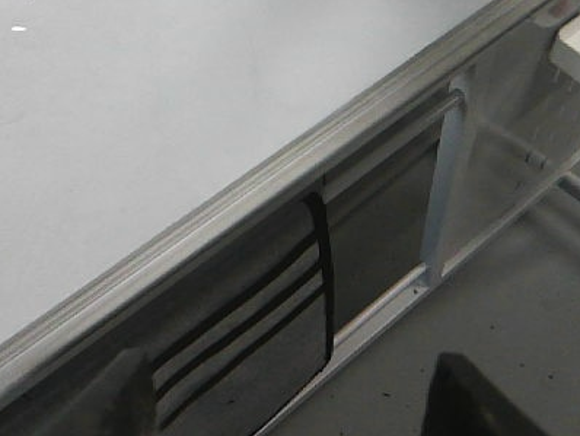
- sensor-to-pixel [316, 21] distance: 34.6 cm.
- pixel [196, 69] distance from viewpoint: 32.1 cm.
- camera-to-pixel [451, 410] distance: 10.1 cm.
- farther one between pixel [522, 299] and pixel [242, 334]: Pixel [522, 299].
